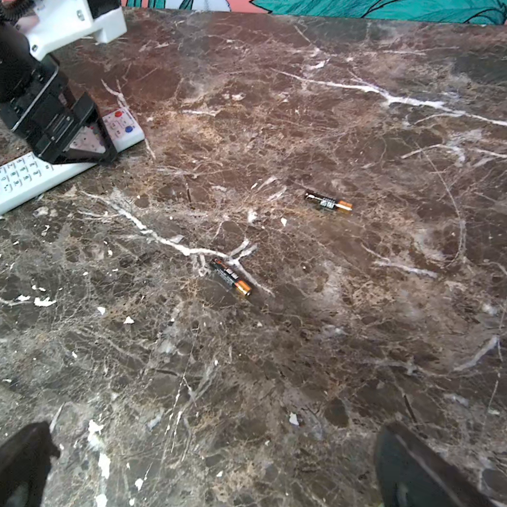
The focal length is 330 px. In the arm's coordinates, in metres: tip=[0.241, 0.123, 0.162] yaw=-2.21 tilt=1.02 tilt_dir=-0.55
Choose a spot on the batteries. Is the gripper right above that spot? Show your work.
Batteries: at (230, 277)
Where the gripper would land: (237, 457)
Gap right in the picture: about 0.001 m
Gap up in the picture: about 0.123 m
Picture right, in the arm's axes = (cos(yaw), sin(yaw)) = (cos(-2.21), sin(-2.21)) = (-0.597, -0.803)
Picture up, in the arm's axes = (-sin(yaw), cos(yaw)) = (0.803, -0.597)
Move = gap right * picture right + gap up * picture up = 0.001 * (-0.597, -0.803) + 0.123 * (0.803, -0.597) = (0.098, -0.074) m
Target = tip + move = (0.241, 0.123) + (0.098, -0.074) = (0.339, 0.049) m
Distance to move = sqrt(0.098^2 + (-0.074)^2) = 0.123 m
Lined up (within 0.02 m)? 0.123 >= 0.02, so no
